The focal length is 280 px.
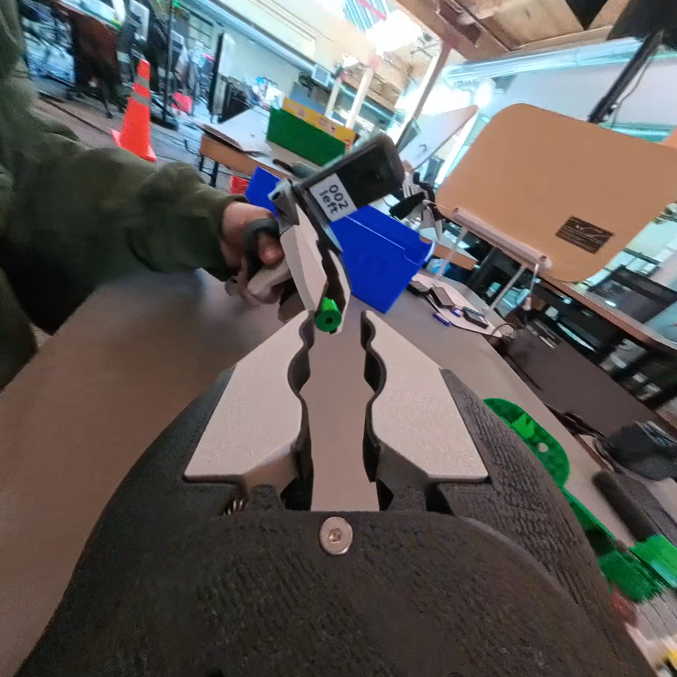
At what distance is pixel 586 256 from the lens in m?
0.480

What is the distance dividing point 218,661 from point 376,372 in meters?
0.074

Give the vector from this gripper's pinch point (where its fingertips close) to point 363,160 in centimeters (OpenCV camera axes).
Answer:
(2.1, -13.3, 8.1)

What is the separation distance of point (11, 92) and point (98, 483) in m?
0.281

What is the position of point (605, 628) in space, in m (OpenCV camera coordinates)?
(0.040, 0.044, 0.043)

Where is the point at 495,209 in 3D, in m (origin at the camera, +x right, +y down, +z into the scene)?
(0.308, -0.253, 0.555)

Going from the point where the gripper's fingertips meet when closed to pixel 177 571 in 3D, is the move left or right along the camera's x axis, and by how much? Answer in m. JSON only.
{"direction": "left", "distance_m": 0.026}

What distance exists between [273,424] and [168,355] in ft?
0.614

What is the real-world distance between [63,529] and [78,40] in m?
4.794

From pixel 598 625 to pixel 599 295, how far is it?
2.844 meters

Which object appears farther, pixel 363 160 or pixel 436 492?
pixel 363 160

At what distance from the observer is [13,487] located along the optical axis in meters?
0.131

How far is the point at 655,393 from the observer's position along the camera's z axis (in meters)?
1.455

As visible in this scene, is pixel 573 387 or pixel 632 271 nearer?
pixel 573 387

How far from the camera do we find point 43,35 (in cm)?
321.9

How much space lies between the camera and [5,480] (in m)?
0.132

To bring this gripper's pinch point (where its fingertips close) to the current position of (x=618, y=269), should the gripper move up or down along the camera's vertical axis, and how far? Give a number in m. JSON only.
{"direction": "up", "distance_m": 0.474}

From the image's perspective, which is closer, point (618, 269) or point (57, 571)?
point (57, 571)

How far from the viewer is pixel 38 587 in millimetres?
112

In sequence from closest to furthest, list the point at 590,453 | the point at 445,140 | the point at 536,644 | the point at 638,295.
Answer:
the point at 536,644 → the point at 590,453 → the point at 445,140 → the point at 638,295

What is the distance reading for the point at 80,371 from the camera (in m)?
0.184

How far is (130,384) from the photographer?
191 millimetres

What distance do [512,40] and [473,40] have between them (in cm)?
63.2

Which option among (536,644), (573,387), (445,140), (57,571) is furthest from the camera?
(445,140)

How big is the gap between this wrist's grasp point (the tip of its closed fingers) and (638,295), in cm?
273.2

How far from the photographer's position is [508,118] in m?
0.555

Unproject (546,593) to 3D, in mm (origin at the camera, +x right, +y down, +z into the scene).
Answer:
(32, 39, 44)
